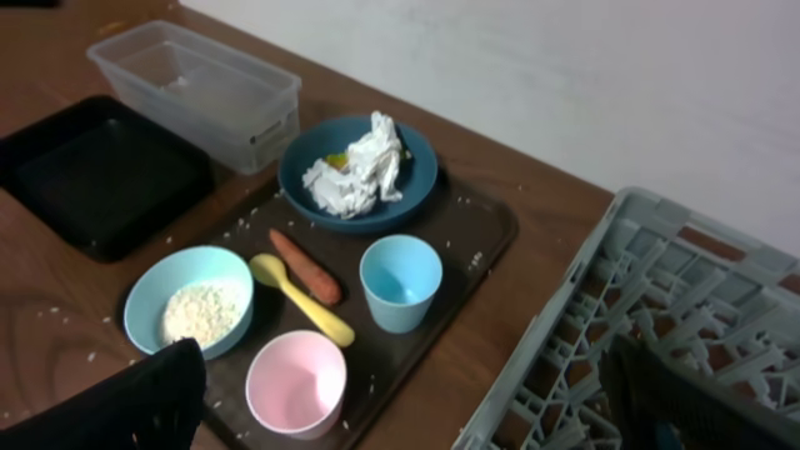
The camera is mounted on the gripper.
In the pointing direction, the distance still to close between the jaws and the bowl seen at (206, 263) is 0.30 m.
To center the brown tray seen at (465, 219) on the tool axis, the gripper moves 0.09 m to the right and 0.14 m down.
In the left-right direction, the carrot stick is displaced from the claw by 0.08 m to the left.
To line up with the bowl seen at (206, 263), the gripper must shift left.
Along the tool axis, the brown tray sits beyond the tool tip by 0.41 m.
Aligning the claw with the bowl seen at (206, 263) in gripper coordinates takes 0.21 m to the left and 0.15 m down.
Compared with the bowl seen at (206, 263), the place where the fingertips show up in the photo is lower.
